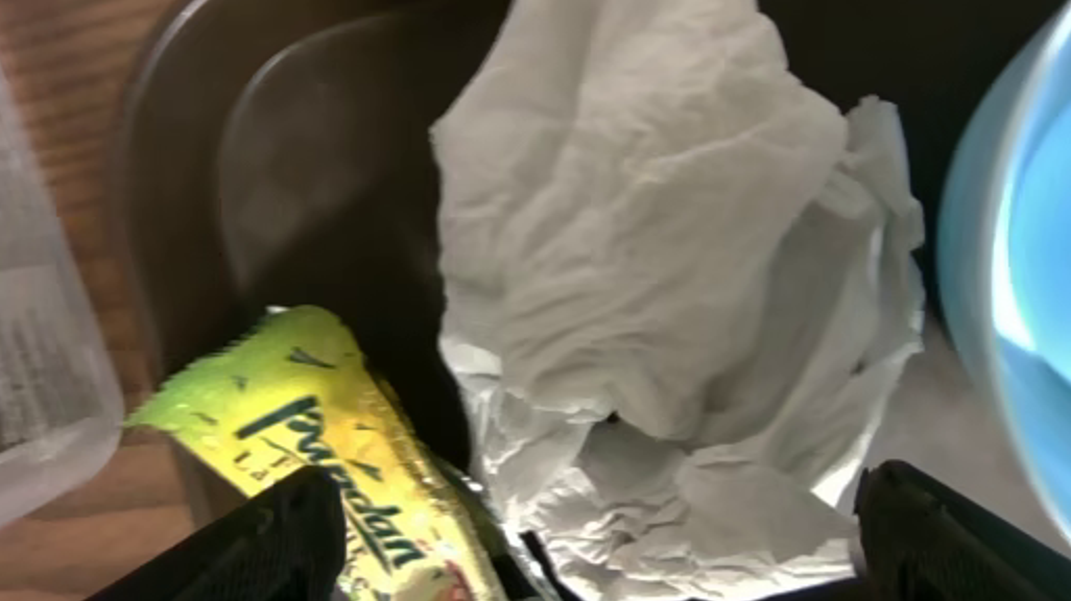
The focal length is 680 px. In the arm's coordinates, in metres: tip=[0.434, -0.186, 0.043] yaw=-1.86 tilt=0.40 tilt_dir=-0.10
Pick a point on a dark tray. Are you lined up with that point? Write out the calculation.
Dark tray: at (320, 53)
Where the gripper would land: (599, 449)
Error right in the image ~ -0.062 m
Error up in the image ~ 0.074 m
Image right, in the arm's axes = (cos(yaw), sin(yaw)) = (cos(-1.86), sin(-1.86)) = (-0.285, -0.958)
Image up, in the arm's axes = (-sin(yaw), cos(yaw)) = (0.958, -0.285)
Move = error right * image right + error up * image up = -0.062 * (-0.285, -0.958) + 0.074 * (0.958, -0.285) = (0.089, 0.038) m
New position = tip + move = (0.434, -0.186) + (0.089, 0.038) = (0.523, -0.148) m
Length of the move = sqrt(0.089**2 + 0.038**2) = 0.097 m
Lined up (within 0.02 m)? 0.097 >= 0.02, so no
